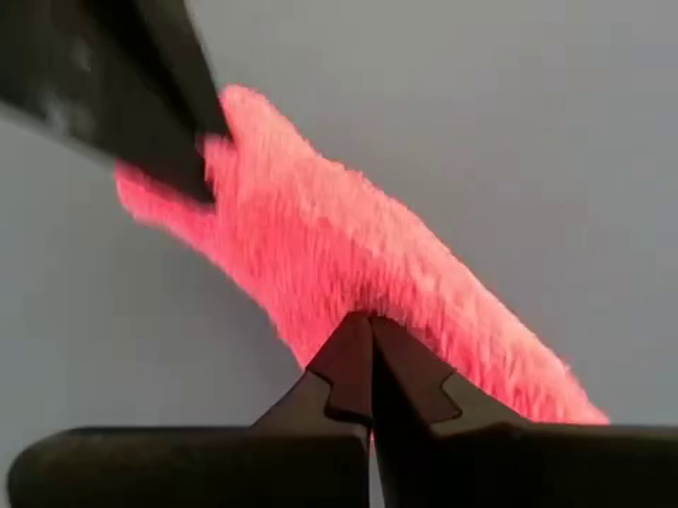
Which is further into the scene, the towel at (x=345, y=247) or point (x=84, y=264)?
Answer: Point (x=84, y=264) is further.
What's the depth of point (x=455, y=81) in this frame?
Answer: The camera is 22.6cm from point (x=455, y=81).
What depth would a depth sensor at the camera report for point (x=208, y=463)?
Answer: About 3.4cm.
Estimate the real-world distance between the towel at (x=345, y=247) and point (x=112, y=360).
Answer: That's roughly 13.1cm.
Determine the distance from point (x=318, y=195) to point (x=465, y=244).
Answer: I get 10.5cm.
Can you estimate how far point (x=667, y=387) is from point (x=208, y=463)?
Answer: Looks like 19.3cm.
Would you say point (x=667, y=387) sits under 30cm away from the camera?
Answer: yes
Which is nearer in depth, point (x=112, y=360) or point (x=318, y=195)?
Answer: Pretty sure it's point (x=318, y=195).
